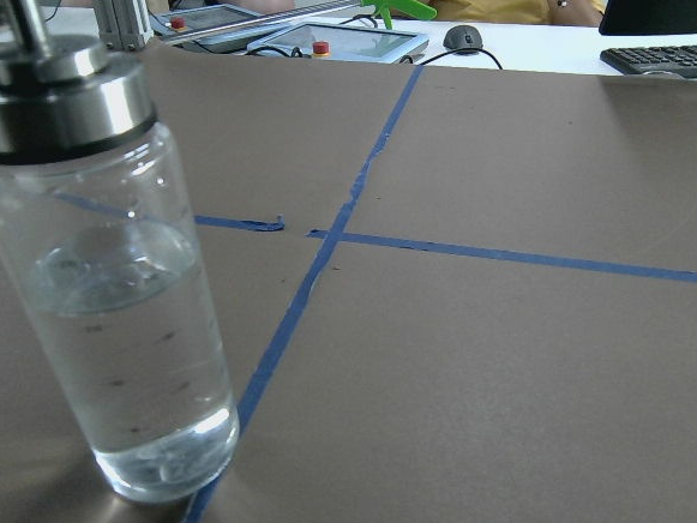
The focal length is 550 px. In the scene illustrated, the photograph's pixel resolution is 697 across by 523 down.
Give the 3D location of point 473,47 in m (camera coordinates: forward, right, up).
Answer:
(1.087, 0.247, 0.423)

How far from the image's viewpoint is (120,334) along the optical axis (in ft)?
0.622

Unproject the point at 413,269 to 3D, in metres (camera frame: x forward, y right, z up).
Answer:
(0.357, 0.042, -0.005)

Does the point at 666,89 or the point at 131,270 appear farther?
the point at 666,89

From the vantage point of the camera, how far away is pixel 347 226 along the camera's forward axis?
1.314 feet

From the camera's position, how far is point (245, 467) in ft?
0.800

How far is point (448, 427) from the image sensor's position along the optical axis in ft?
0.843

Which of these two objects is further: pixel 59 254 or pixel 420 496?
pixel 420 496

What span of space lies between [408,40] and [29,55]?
40.60 inches

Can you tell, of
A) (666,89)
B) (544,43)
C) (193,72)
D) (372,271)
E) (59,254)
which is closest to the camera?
(59,254)

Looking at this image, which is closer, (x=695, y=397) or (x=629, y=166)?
(x=695, y=397)

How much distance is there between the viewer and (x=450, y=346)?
30.0 cm

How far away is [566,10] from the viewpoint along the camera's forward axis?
129.5 cm

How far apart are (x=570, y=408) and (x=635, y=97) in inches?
18.36

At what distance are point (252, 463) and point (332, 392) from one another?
51 mm

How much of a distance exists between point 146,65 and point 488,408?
650 mm

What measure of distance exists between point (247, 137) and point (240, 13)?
884 mm

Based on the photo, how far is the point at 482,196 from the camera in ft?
1.417

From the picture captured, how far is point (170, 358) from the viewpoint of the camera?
206 millimetres

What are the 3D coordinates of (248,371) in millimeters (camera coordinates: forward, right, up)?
(288, -51, -57)

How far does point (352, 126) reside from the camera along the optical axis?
548 millimetres

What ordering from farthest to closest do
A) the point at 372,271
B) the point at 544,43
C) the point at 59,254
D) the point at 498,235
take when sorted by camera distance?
the point at 544,43
the point at 498,235
the point at 372,271
the point at 59,254
